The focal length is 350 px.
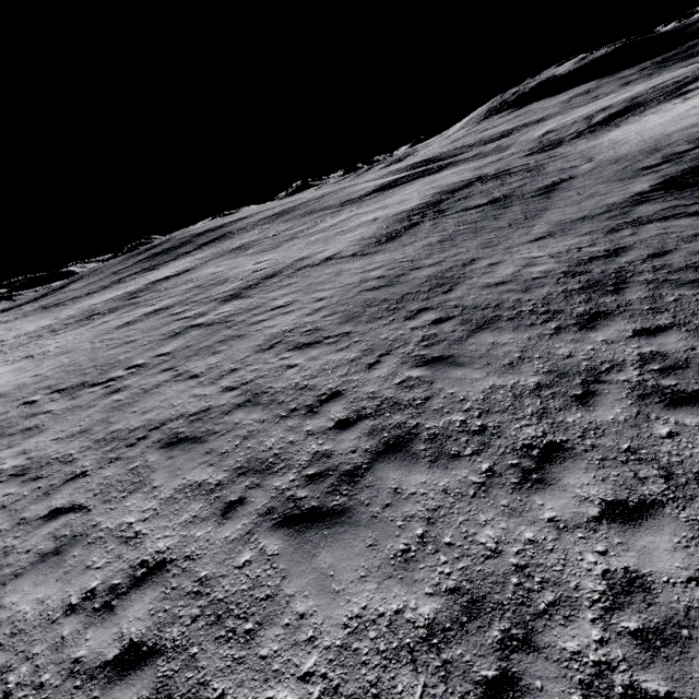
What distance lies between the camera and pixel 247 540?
4.97 m

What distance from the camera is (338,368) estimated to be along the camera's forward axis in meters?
8.45

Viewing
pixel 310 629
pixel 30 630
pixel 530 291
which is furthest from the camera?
pixel 530 291

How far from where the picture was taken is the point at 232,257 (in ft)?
114

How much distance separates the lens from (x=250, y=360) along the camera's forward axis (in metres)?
10.4

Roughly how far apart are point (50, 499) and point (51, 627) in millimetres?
3354

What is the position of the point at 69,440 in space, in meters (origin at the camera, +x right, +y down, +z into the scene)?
(-7.44, 2.42, 9.28)

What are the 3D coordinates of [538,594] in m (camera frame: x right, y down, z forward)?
(1.88, 2.43, 3.47)

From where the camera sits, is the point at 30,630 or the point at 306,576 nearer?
the point at 306,576

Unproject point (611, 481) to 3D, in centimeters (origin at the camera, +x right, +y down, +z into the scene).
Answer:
(317, 159, 423)

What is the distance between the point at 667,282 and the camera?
25.4ft

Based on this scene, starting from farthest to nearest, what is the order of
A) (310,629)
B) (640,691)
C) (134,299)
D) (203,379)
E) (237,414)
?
(134,299), (203,379), (237,414), (310,629), (640,691)

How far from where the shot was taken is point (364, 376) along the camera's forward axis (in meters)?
7.79

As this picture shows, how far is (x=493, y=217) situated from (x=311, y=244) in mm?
13131

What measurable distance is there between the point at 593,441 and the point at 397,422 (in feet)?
9.40

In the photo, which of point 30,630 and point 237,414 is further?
point 237,414

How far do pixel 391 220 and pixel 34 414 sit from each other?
20.7m

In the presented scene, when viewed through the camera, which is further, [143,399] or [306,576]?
[143,399]

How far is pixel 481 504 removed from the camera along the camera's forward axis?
4449mm

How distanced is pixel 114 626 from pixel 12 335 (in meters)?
41.8

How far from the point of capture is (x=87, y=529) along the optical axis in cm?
607

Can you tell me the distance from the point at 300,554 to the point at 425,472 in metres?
2.02

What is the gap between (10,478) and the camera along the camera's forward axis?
8.27 m
